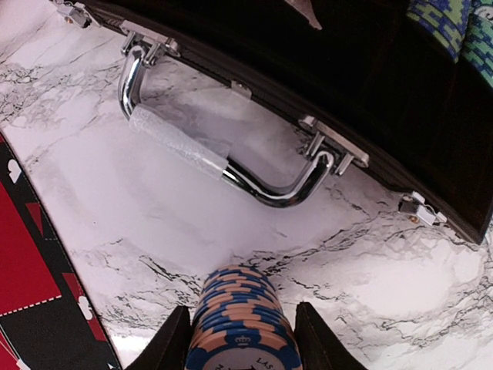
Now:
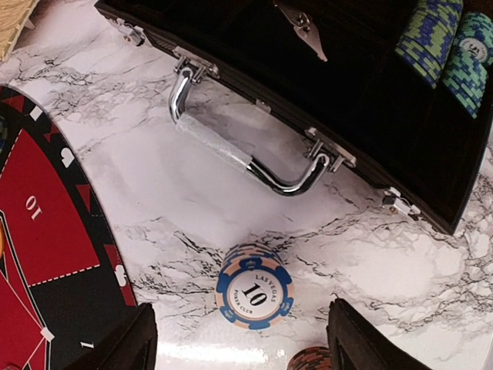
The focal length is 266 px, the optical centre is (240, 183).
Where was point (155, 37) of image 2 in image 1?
[102, 13]
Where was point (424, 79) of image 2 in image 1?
[447, 52]
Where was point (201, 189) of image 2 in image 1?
[167, 202]
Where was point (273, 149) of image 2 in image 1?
[258, 146]
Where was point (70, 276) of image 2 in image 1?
[32, 308]
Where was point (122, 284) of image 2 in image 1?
[88, 318]
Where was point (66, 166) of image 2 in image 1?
[14, 181]
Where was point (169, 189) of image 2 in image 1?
[128, 204]
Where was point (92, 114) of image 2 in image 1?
[38, 116]
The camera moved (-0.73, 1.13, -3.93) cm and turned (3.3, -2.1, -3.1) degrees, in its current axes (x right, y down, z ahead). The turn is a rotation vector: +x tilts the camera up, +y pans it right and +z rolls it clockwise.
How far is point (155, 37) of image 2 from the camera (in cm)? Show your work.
Match in image 1: (102, 13)
Lens distortion: too large to triangulate
Estimated depth ≈ 15.1 cm
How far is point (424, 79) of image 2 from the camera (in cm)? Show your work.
Match in image 1: (447, 52)
Lens distortion: too large to triangulate
Estimated depth ≈ 13.5 cm
